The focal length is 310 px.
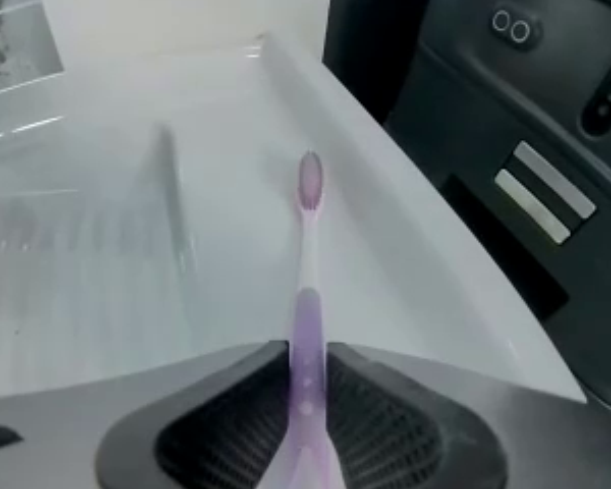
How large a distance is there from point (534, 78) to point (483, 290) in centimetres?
24.8

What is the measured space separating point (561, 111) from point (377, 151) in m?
0.216

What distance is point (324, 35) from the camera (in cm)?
25.2

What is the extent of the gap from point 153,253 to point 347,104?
14.5cm

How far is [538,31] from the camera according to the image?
7.68 inches

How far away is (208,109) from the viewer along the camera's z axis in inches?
7.59

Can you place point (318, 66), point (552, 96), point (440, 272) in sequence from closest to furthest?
point (440, 272) → point (318, 66) → point (552, 96)

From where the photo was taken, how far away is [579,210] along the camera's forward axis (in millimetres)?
233

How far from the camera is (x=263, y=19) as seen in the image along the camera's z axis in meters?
0.219

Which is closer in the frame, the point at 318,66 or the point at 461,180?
the point at 318,66

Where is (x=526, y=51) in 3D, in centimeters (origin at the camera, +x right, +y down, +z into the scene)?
(21.1, -17.2, 21.5)

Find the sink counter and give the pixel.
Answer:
(363, 145)

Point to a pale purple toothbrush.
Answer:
(306,259)

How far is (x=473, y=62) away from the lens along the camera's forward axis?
10.70 inches

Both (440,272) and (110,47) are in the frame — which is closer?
(440,272)

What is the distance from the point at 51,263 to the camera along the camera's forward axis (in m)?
0.163

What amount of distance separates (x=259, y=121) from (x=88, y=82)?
0.473 ft

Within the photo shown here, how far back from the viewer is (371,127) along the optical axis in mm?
156

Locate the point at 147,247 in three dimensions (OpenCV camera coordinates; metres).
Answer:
(-0.095, 0.004, 0.175)
